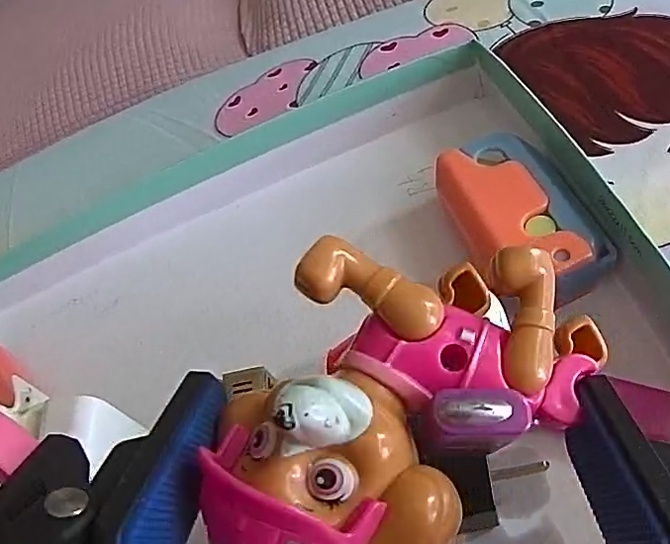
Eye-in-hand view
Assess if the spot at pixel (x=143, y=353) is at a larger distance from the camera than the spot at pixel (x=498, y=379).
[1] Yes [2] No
1

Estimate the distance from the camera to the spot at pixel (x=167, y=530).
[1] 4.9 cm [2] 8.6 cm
2

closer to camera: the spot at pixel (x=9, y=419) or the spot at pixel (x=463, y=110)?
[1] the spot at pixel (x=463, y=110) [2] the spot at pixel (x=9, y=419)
2

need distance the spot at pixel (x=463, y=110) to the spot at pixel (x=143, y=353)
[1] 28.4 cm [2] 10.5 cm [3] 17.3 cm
3

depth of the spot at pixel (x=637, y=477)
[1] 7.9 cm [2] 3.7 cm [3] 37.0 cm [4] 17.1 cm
1

